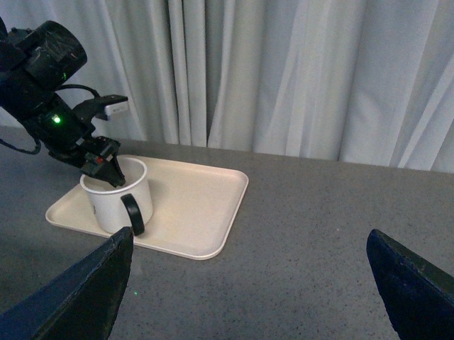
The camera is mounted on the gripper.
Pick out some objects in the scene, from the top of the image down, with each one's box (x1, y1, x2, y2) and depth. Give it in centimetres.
white curtain: [0, 0, 454, 172], 50.2 cm
beige tray: [45, 156, 248, 260], 49.1 cm
white mug: [80, 157, 153, 235], 38.4 cm

